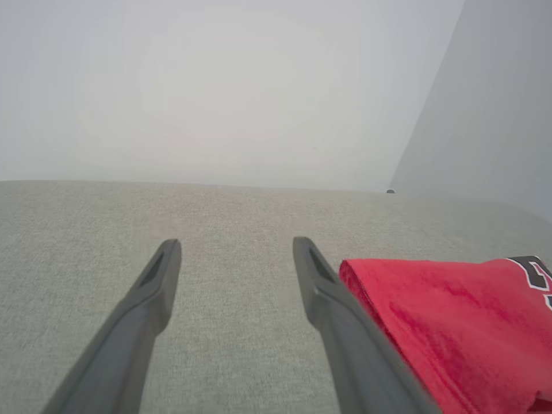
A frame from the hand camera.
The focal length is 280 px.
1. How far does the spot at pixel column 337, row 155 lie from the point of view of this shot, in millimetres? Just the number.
729
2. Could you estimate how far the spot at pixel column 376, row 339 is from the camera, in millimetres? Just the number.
65
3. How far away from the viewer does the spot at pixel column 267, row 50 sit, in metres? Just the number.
0.554
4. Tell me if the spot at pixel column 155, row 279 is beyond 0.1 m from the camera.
no
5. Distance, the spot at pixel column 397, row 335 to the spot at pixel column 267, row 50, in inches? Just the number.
21.3
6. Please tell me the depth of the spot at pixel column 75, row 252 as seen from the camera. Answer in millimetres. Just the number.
258
